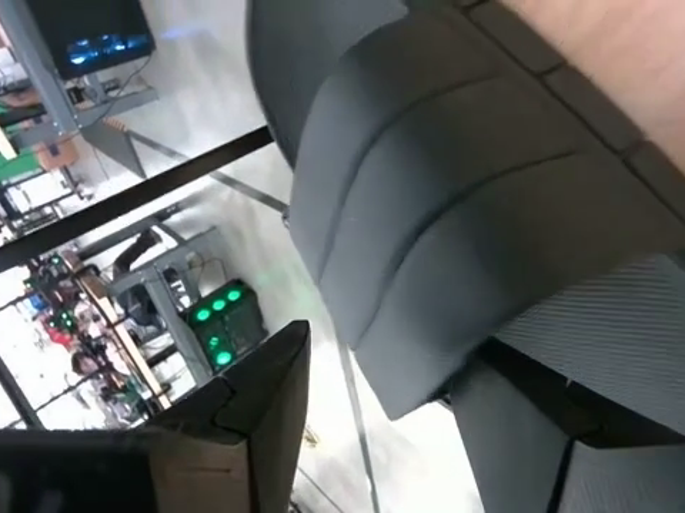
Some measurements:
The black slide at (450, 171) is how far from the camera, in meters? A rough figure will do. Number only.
0.09
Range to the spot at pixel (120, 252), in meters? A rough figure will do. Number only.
3.20
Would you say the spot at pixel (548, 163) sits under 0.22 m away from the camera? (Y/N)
Y
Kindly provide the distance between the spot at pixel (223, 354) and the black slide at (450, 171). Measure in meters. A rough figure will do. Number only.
3.24
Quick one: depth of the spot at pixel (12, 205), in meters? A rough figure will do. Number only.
4.30
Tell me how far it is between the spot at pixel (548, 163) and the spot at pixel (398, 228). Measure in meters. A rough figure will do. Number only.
0.03
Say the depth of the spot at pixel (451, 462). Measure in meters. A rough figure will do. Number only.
0.35
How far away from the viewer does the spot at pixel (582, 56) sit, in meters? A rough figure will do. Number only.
0.10
